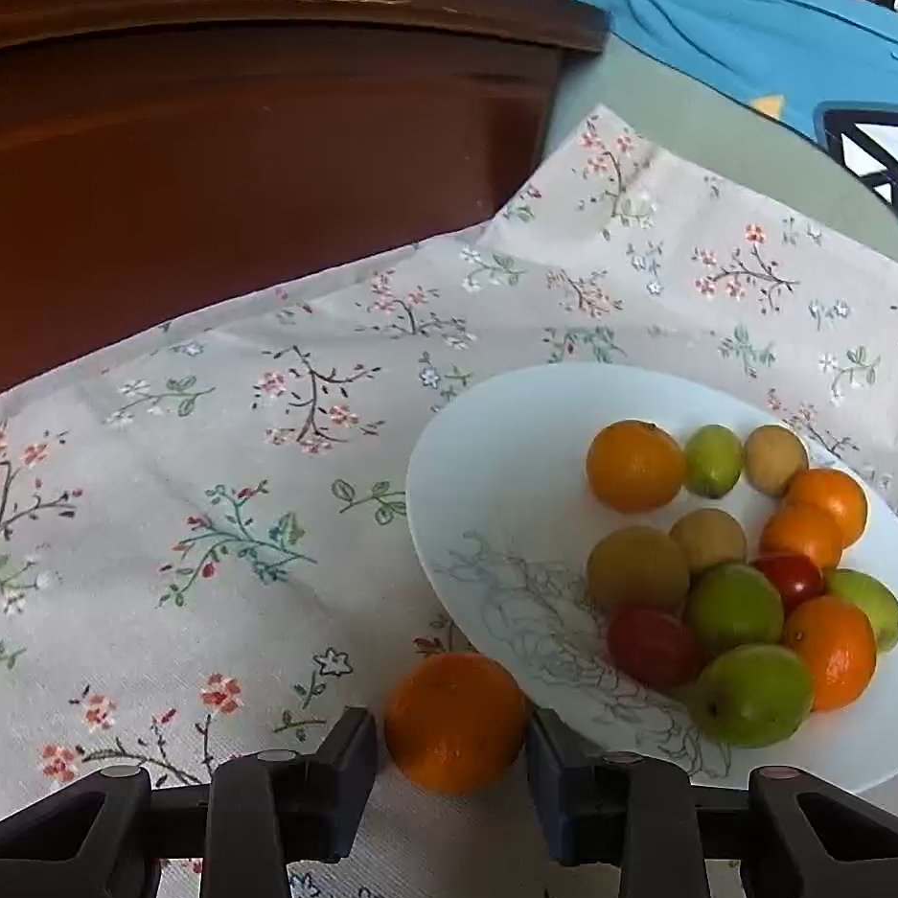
How wide do my fingers need to spread to hold the orange near <454, 728>?
3.2 cm
What's the camera's distance to the white plate?
A. 11.3 cm
B. 22.9 cm
B
For the log: distance between the white plate near <507, 520> and the orange near <454, 728>?
A. 19.1 cm
B. 9.4 cm
B
Estimate the camera's range to the blue garment.
A. 15.1 cm
B. 27.0 cm
B
What depth does the camera see the orange near <454, 728> at?
A. 25.5 cm
B. 43.3 cm
C. 73.5 cm
D. 15.0 cm
D
